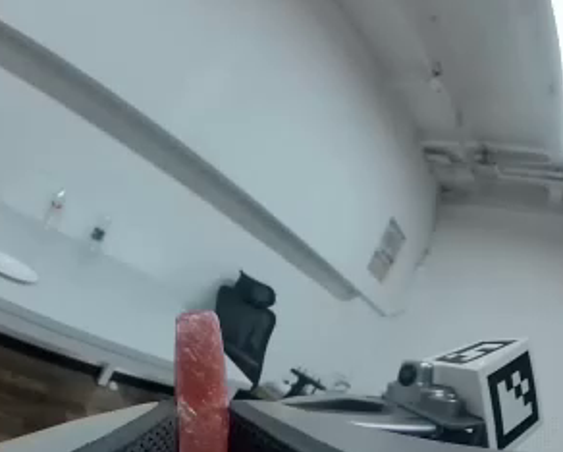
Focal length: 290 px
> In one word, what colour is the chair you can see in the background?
Black
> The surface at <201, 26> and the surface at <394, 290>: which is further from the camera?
surface at <394, 290>
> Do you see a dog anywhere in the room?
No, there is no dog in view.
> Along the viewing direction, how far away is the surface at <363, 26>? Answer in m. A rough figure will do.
2.2
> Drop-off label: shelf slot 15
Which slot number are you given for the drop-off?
Slot 15
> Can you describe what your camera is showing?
A tilted view of a pale room shows a reddish block-like object held between gripper fingers, with a black chair, a long white surface and a cube bearing black-and-white markers beyond it.
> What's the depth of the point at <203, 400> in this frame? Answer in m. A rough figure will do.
0.1
